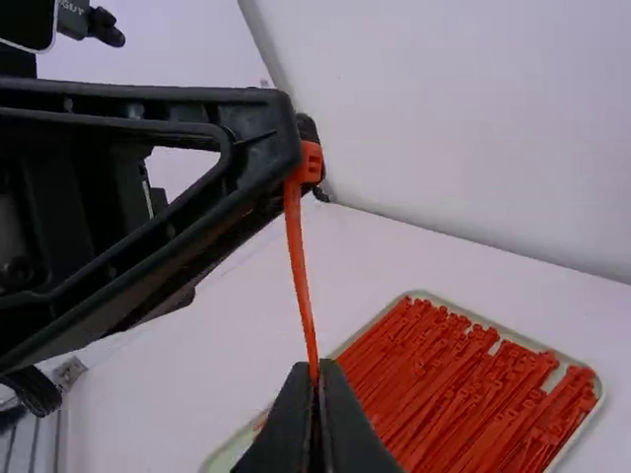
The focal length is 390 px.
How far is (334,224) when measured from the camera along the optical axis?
0.827 m

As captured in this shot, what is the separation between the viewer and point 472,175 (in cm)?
55.9

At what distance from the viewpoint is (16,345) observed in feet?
0.261

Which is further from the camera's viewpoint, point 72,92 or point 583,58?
point 583,58

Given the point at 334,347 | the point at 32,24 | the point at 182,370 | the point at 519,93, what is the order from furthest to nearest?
the point at 182,370
the point at 334,347
the point at 519,93
the point at 32,24

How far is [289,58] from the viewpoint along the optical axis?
2.513ft

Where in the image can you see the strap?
(299, 266)

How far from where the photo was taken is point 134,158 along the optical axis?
10.9 centimetres

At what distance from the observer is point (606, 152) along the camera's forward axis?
15.72 inches

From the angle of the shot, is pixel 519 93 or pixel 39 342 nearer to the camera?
pixel 39 342

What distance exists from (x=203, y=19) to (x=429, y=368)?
696 mm

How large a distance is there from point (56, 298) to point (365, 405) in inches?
15.95

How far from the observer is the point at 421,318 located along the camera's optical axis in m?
0.502

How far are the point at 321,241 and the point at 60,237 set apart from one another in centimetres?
70.3

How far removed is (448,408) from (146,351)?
544 mm

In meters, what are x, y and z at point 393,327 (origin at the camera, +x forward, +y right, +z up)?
(0.510, 0.102, -0.114)

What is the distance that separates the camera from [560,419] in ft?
1.099

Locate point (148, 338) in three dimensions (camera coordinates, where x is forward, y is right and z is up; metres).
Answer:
(0.735, -0.322, -0.186)
